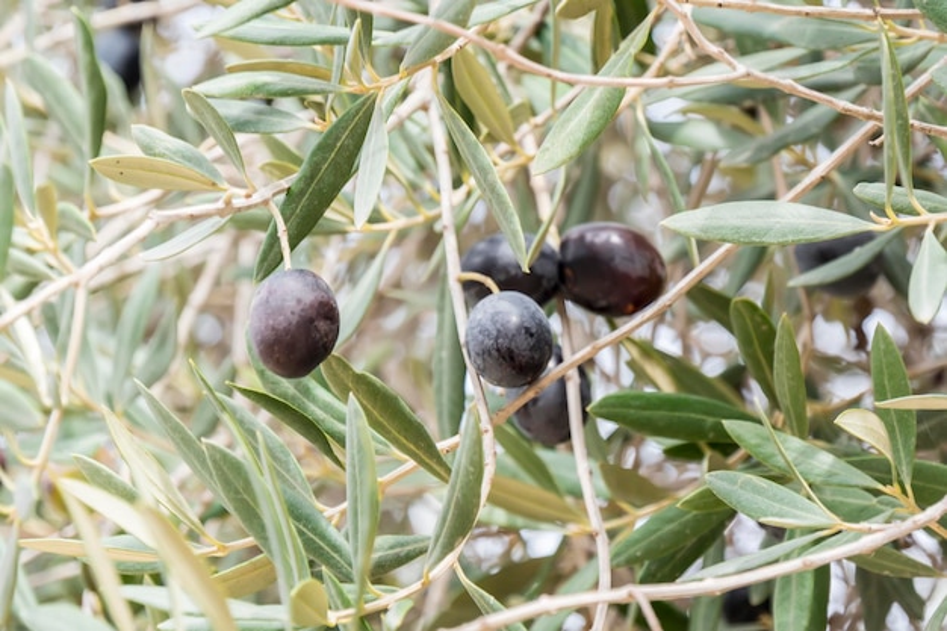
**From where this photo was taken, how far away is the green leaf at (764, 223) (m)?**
0.384 m

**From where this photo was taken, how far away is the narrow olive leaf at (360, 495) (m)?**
0.345 m

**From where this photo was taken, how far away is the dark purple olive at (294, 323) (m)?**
0.382 m

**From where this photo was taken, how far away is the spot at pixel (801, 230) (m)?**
0.383 m

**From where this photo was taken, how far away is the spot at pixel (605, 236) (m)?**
0.478 m

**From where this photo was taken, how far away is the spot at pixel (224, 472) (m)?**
0.367 m

